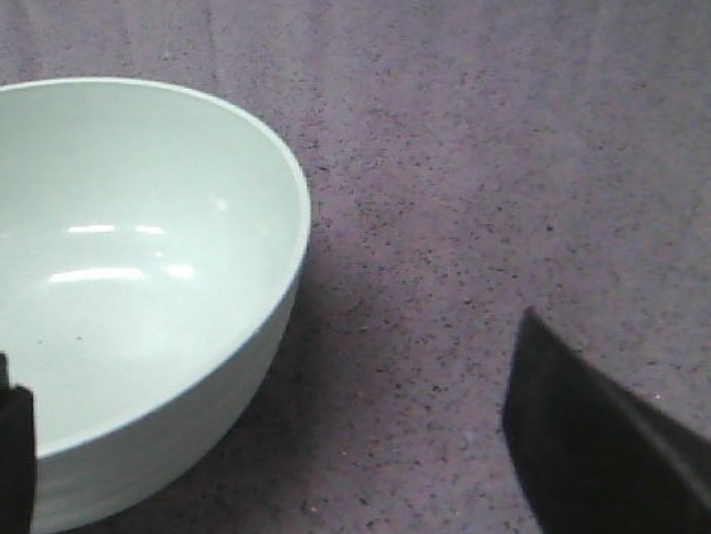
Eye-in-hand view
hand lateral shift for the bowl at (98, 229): left 77 millimetres
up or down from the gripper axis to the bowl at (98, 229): down
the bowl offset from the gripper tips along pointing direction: 229 millimetres
